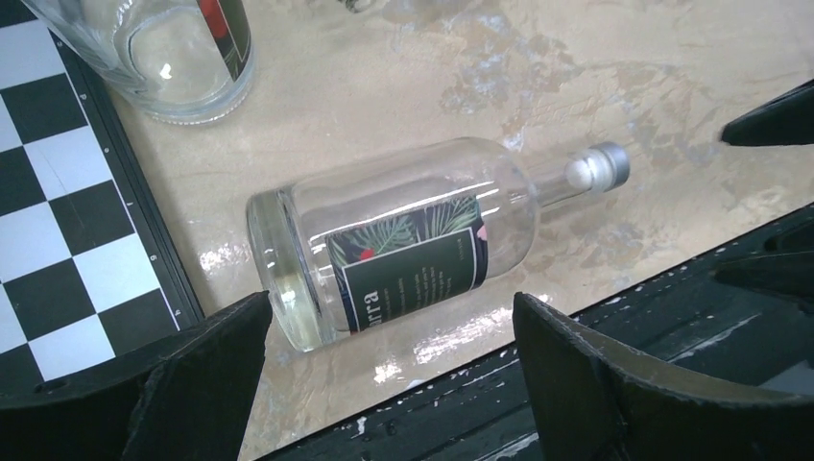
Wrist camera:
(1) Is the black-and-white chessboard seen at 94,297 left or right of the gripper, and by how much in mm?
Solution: 175 to the left
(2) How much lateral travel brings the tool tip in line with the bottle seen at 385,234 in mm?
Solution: 6 to the left
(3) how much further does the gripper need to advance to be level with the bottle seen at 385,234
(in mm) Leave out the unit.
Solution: 54
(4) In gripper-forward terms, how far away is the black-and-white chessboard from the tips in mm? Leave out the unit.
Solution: 49
